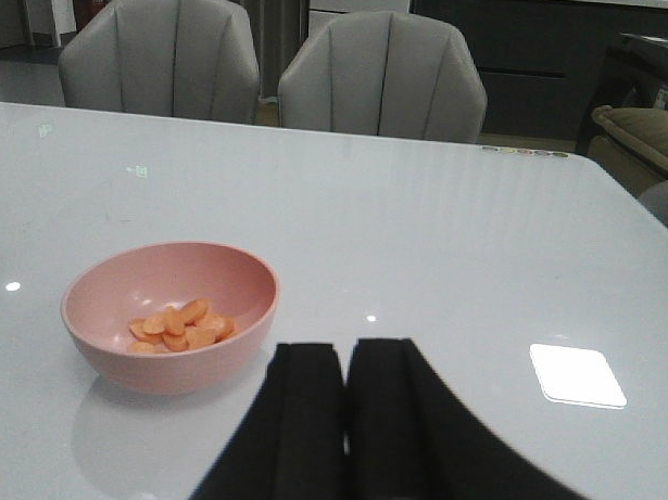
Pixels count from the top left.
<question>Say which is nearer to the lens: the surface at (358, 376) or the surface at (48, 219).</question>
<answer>surface at (358, 376)</answer>
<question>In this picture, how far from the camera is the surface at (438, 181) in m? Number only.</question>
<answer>0.732</answer>
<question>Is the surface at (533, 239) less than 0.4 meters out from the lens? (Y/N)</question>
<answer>N</answer>
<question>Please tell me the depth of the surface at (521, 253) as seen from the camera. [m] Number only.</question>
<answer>0.559</answer>
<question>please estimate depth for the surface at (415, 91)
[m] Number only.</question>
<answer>1.294</answer>
